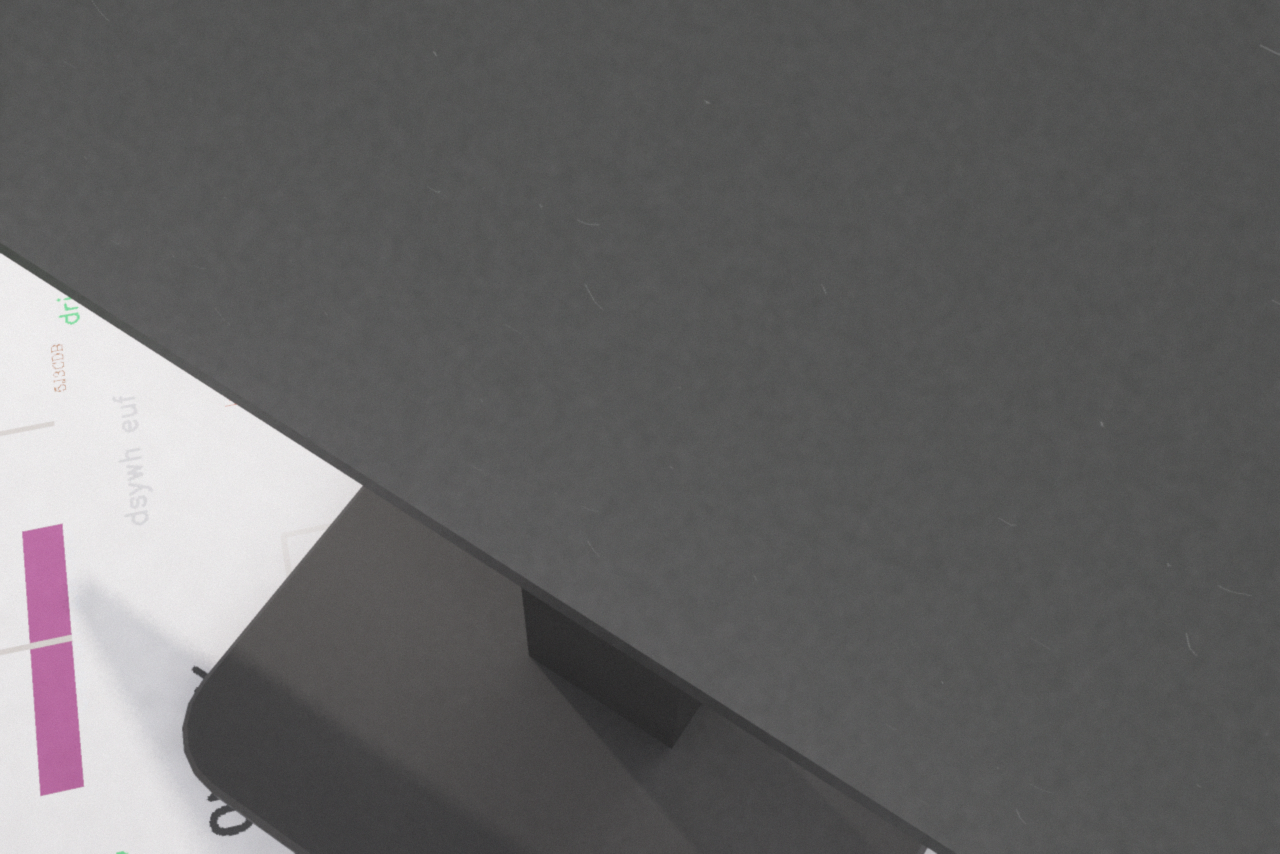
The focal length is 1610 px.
Which sits closer to the camera, the point at column 229, row 342 or the point at column 231, row 725, in this frame? The point at column 229, row 342.
distance camera the point at column 175, row 196
In cm, please. Roughly 35.2cm.
For this photo, is the point at column 199, row 1 or the point at column 299, row 709 closer to the camera? The point at column 199, row 1.
what depth is the point at column 392, row 777 at
In cm, please. Roughly 50.1cm.
Looking at this photo, what's the depth of the point at column 236, row 157, in cm? Roughly 31.6cm.
The point at column 392, row 777 to the point at column 231, row 725, how far, in cm? Roughly 5.4cm.
How far is it from the point at column 299, row 709 over to the point at column 236, row 157, in cm? Roughly 24.3cm.
